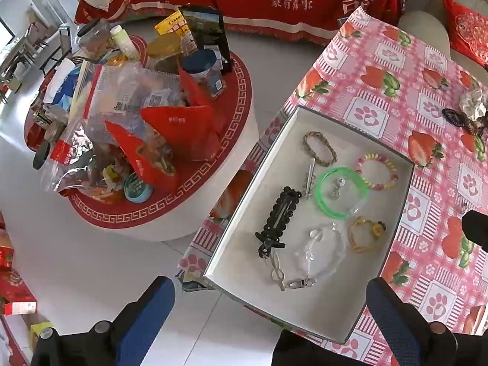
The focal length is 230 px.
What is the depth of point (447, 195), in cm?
32.7
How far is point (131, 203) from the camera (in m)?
0.564
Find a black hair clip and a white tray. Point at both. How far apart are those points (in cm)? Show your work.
Black hair clip: at (285, 207), depth: about 32.3 cm
White tray: at (326, 309), depth: about 29.5 cm
Difference across the image: about 15.5 cm
Depth difference = 32.3 - 29.5 = 2.8 cm
Total distance = sqrt(difference across the image^2 + depth difference^2) = sqrt(15.5^2 + 2.8^2) = 15.8 cm
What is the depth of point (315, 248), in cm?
31.5
